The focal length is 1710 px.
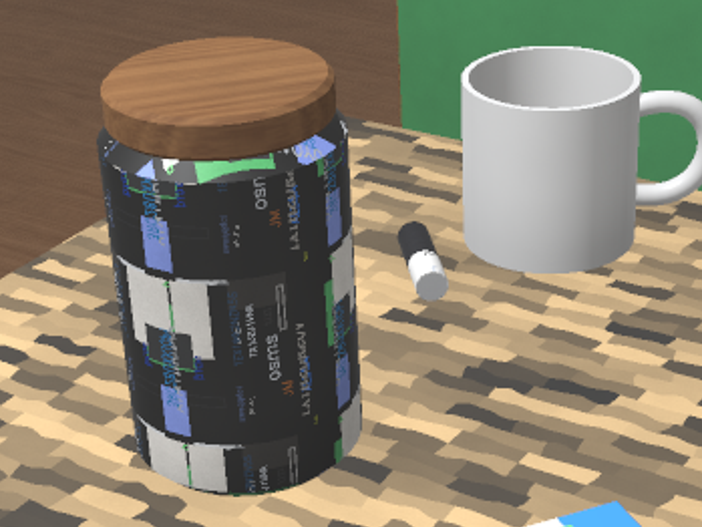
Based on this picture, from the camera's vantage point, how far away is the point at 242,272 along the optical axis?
55.9 cm

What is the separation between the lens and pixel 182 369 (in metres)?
0.579

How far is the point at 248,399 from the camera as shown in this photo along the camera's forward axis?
0.580 meters

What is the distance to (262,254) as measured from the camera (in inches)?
21.95

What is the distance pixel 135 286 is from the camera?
576 millimetres

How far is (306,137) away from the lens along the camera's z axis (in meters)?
0.555

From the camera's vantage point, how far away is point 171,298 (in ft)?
1.860
